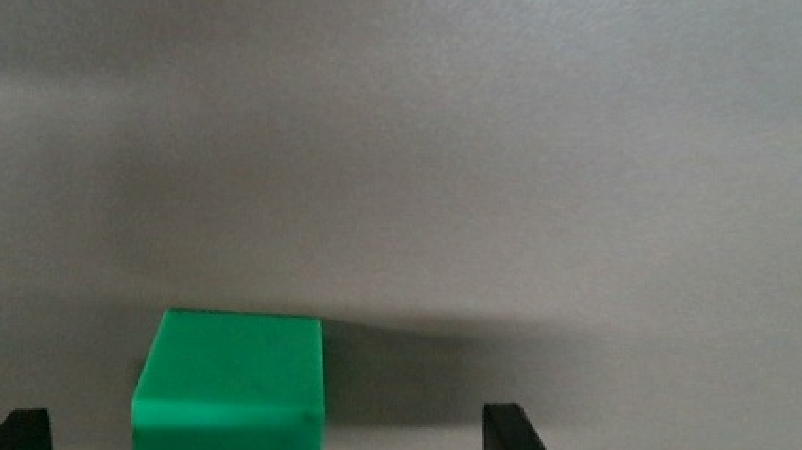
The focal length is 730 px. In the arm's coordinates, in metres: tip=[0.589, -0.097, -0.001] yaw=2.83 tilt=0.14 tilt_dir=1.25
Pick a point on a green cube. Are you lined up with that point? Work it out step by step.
Green cube: pixel (229, 394)
Going straight down, the gripper lands at: (268, 418)
Error right in the picture ≈ -0.005 m
Error up in the picture ≈ 0.020 m
Picture right, in the arm's axes = (cos(yaw), sin(yaw)) = (cos(2.83), sin(2.83)) = (-0.952, 0.307)
Picture up, in the arm's axes = (-sin(yaw), cos(yaw)) = (-0.307, -0.952)
Move = error right × picture right + error up × picture up = -0.005 × (-0.952, 0.307) + 0.020 × (-0.307, -0.952) = (-0.001, -0.021) m
New position = tip + move = (0.589, -0.097) + (-0.001, -0.021) = (0.588, -0.118) m
Distance to move = √((-0.001)² + (-0.021)²) = 0.021 m
Lined up (within 0.02 m)? 0.021 ≥ 0.02, so no
